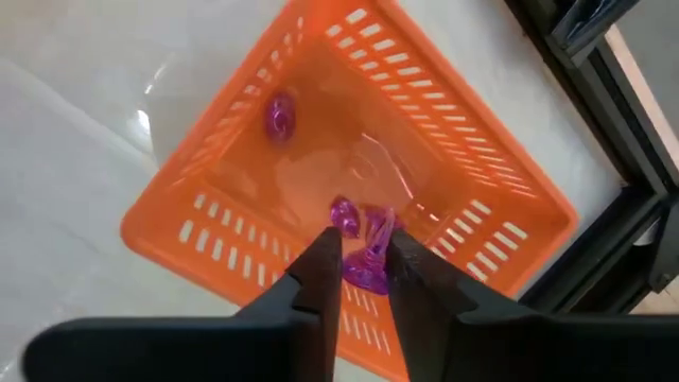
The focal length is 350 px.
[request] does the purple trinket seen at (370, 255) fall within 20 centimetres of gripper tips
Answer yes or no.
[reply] Yes
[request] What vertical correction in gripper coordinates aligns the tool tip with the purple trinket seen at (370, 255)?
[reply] 4.7 centimetres down
